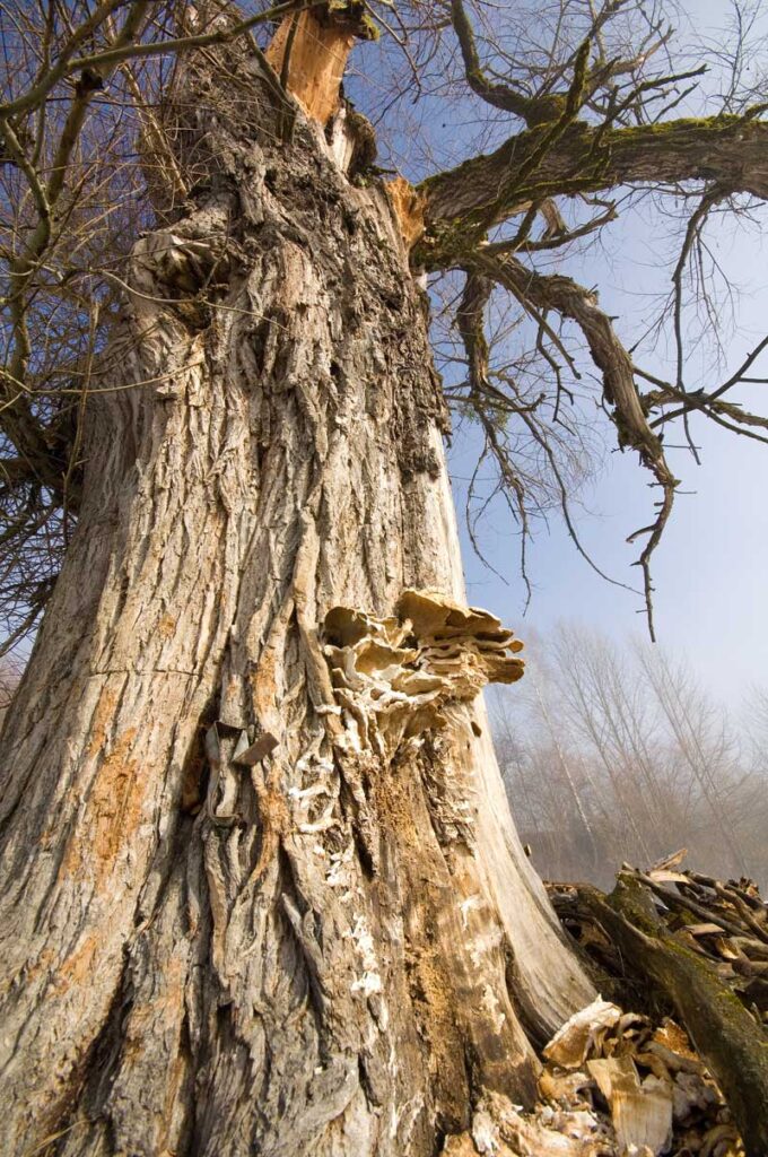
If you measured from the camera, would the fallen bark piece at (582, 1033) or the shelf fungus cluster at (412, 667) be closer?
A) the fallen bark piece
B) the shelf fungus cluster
A)
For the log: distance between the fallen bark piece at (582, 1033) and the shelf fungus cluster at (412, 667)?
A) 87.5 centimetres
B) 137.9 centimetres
A)
